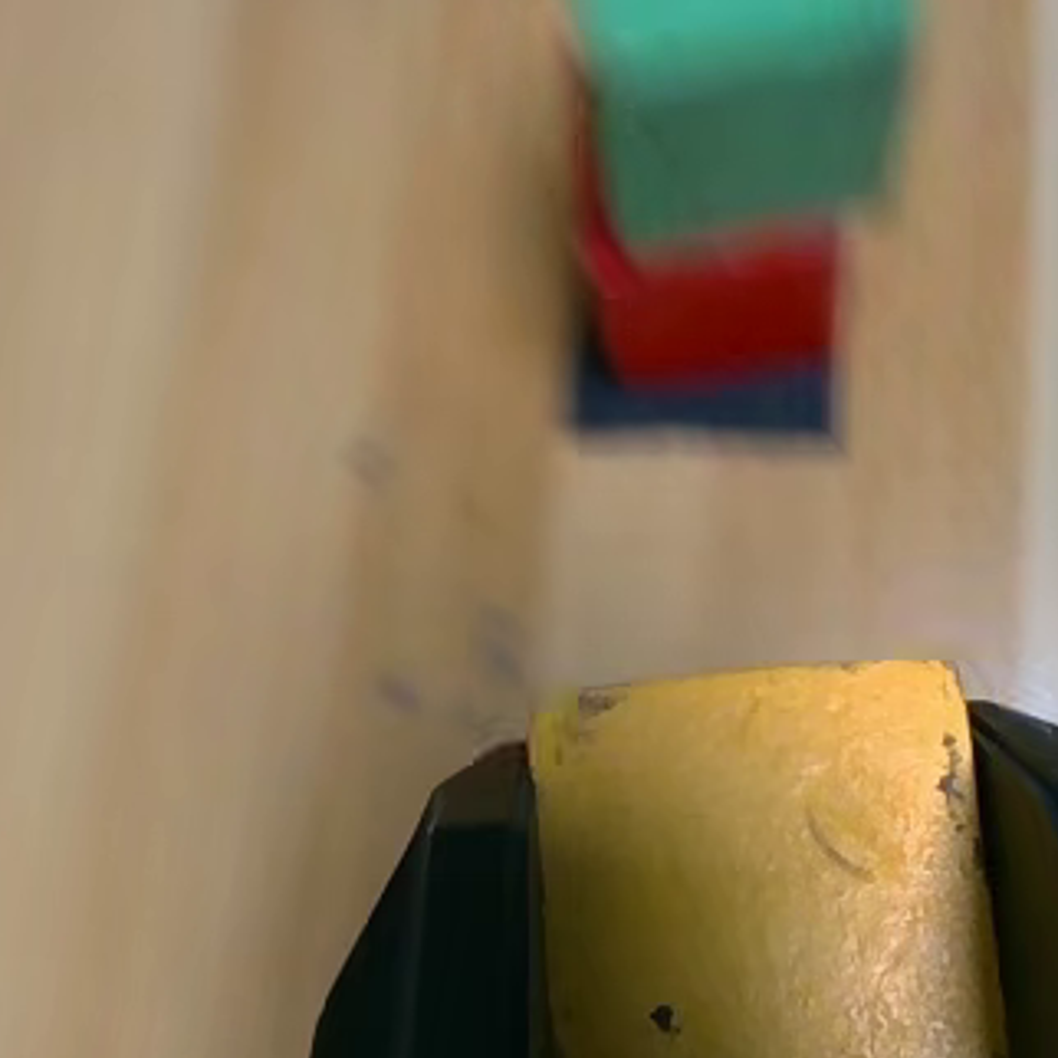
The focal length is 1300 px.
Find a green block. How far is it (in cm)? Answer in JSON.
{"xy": [744, 41], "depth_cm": 16.4}
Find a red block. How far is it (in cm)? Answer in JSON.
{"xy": [744, 303], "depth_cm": 21.4}
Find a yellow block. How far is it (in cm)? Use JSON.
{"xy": [763, 885], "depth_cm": 11.8}
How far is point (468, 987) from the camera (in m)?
0.09
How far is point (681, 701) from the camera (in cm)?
12.3
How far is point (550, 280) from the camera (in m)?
0.24
